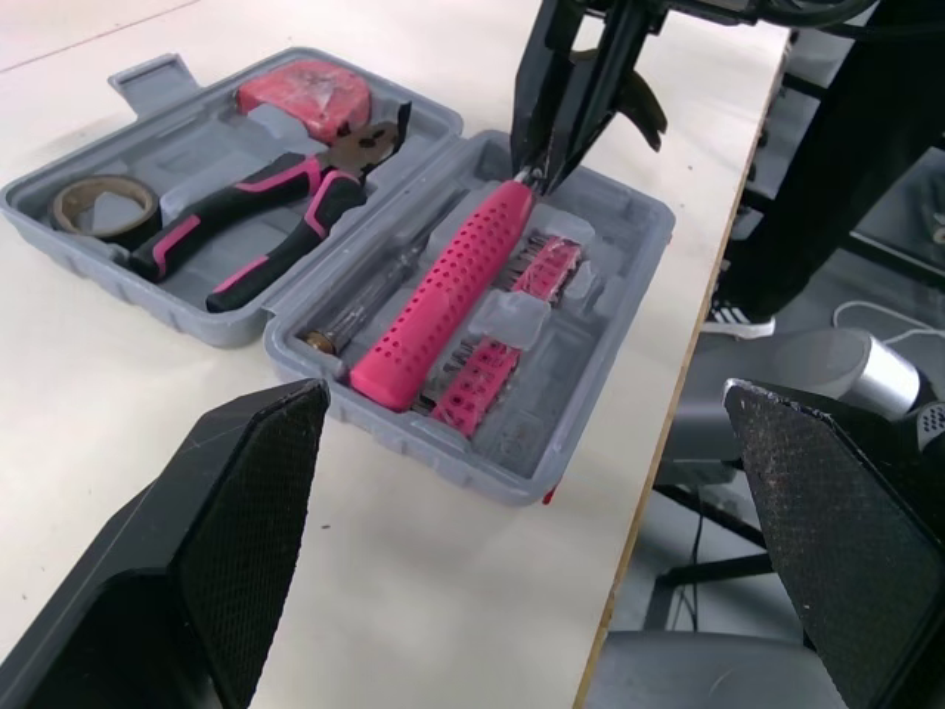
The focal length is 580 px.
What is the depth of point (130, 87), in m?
0.274
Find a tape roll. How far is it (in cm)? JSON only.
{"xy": [93, 200], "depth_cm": 24.9}
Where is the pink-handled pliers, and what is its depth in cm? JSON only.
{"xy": [223, 209], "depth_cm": 25.5}
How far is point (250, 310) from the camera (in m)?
0.221
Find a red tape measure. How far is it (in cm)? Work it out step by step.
Pixel: (303, 96)
Opposite edges: (256, 76), (368, 118)
Size in pixels = √((368 − 256)² + (118 − 76)²) = 120 px
Actual size ≈ 6.5 cm
Depth = focal length × actual size ÷ size in pixels = 580 × 6.5 ÷ 120 = 31.4 cm
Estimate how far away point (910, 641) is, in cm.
6.1
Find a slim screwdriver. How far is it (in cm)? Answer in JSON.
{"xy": [377, 288], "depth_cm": 24.8}
